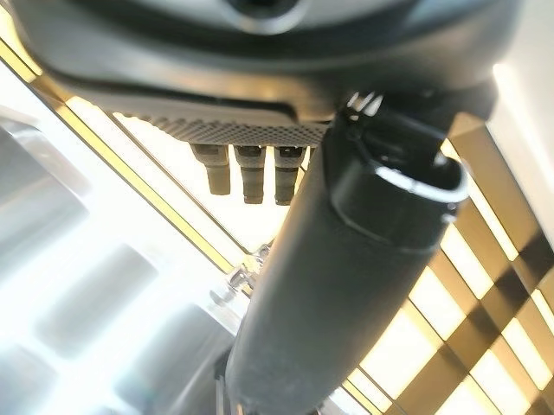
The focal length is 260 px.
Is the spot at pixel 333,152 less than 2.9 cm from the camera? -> nope
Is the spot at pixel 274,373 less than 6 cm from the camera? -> nope
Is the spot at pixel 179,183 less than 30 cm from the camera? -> nope
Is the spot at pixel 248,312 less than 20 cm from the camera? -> yep
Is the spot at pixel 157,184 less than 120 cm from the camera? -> yep
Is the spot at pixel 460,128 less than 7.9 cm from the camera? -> yep
